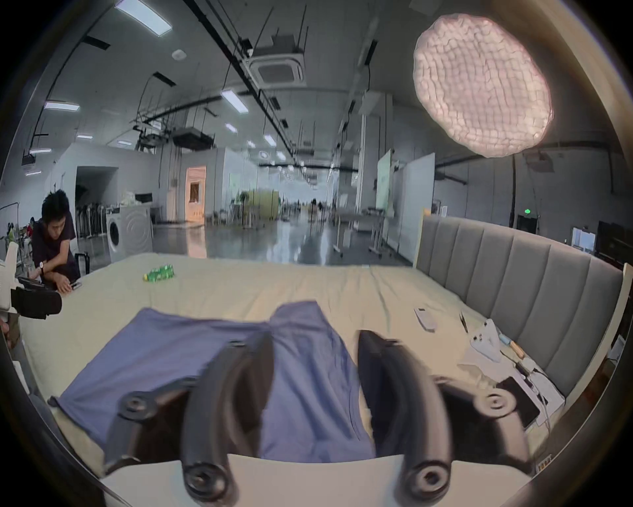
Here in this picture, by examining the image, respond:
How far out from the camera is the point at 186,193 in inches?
239.01

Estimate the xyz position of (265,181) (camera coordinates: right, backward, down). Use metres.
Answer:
(-2.097, -7.120, -2.938)

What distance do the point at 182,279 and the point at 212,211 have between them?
6.758 metres

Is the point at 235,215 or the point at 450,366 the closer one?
the point at 450,366

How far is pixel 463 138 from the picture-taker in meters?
0.757

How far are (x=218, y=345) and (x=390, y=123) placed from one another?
7.073 m

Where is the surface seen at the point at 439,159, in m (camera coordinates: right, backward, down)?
(5.466, -6.484, -4.199)

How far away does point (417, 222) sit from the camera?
2726 mm

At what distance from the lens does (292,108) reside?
5.744m

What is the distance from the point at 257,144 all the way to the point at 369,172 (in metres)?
4.796

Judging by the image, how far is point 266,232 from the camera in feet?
16.413

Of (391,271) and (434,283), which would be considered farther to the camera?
(391,271)

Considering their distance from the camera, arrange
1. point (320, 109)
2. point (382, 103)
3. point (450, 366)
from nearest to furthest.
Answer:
point (450, 366) → point (382, 103) → point (320, 109)

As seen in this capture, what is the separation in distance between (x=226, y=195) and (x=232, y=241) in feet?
12.099

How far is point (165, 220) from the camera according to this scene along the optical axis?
5579 mm

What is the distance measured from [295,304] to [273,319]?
0.325 feet

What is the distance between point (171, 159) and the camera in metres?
5.269

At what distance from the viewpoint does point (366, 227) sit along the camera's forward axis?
18.812ft

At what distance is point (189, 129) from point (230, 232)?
417.3cm

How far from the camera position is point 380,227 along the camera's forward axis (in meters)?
3.536

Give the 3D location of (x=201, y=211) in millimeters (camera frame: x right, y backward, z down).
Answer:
(-4540, -6345, -1658)

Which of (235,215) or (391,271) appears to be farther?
(235,215)

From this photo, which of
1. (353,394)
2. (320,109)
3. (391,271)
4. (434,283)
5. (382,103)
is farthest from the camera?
(320,109)
